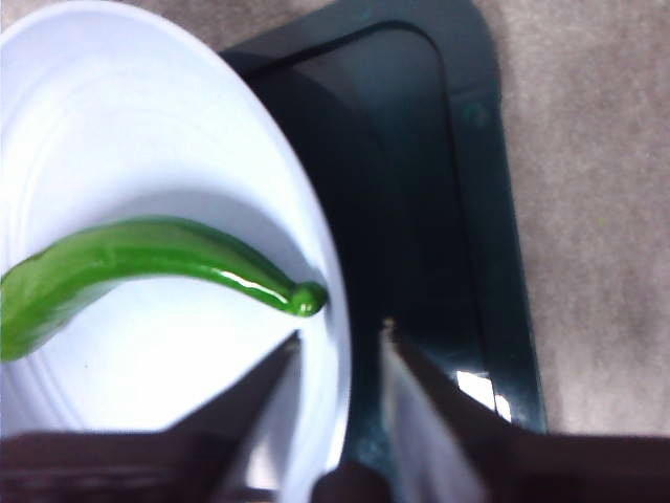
1. Camera distance of the tray at 440,157? A rough figure will do. Tell me briefly. Don't guess: give not visible if it isn't shown.
13 centimetres, roughly.
2. Please tell me the depth of the plate at 127,105 as seen from the camera. A rough figure will do. Tell me briefly. Don't guess: give not visible if it isn't shown.
Around 16 centimetres.
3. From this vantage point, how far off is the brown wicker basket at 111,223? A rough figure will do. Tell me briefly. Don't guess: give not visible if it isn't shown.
not visible
4. Locate the pepper and estimate the distance from the camera (cm). Don't guess: give not visible if it isn't shown.
137,263, 14 centimetres
5. please estimate depth for the point at 430,42
A rough figure will do. Tell me briefly.
13 centimetres, roughly.
6. Give me the depth of the point at 362,48. A rough figure will do. Tell me briefly.
Looks like 13 centimetres.
